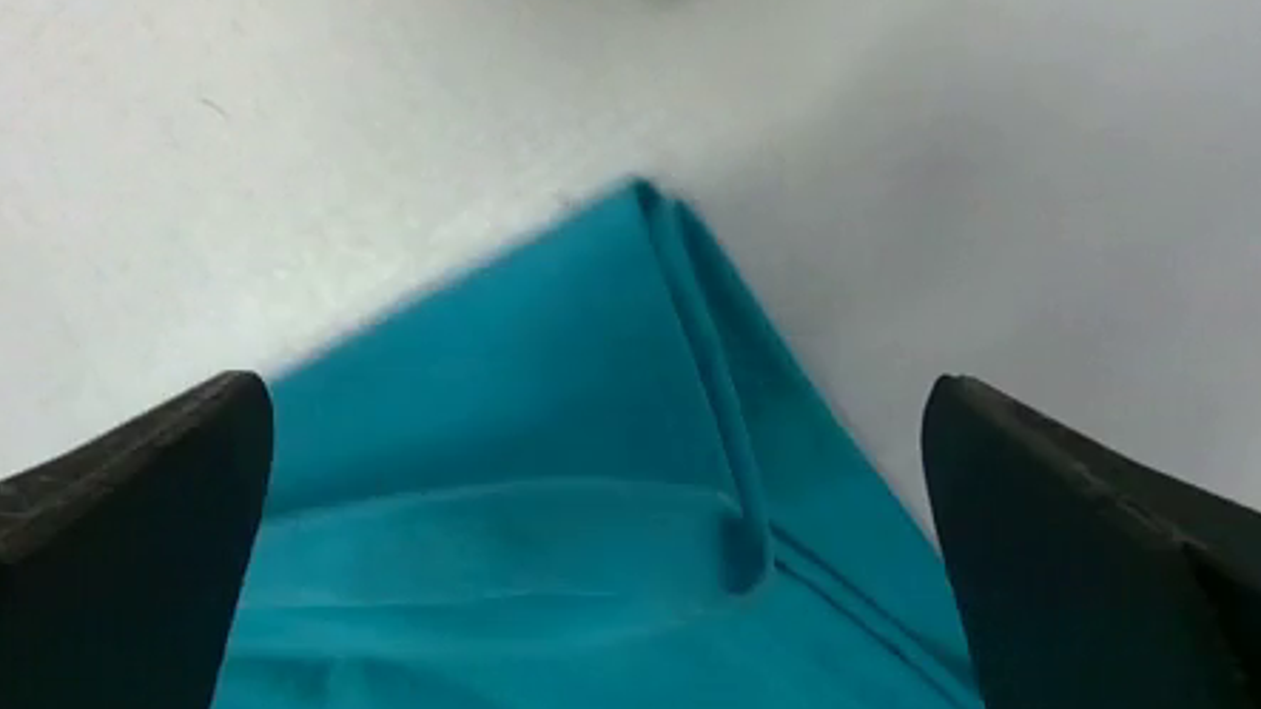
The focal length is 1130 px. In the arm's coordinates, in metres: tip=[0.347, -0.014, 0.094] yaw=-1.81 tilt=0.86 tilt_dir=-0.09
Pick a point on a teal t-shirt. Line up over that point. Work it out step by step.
Teal t-shirt: at (599, 642)
Going straight down, the gripper lands at: (653, 317)
Error right in the image ~ -0.010 m
Error up in the image ~ -0.071 m
Image right, in the arm's axes = (cos(yaw), sin(yaw)) = (cos(-1.81), sin(-1.81)) = (-0.237, -0.972)
Image up, in the arm's axes = (-sin(yaw), cos(yaw)) = (0.972, -0.237)
Move = error right * image right + error up * image up = -0.010 * (-0.237, -0.972) + (-0.071) * (0.972, -0.237) = (-0.067, 0.027) m
Target = tip + move = (0.347, -0.014) + (-0.067, 0.027) = (0.280, 0.013) m
Distance to move = sqrt((-0.067)**2 + 0.027**2) = 0.072 m
Already lined up (within 0.02 m)? 0.072 >= 0.02, so no
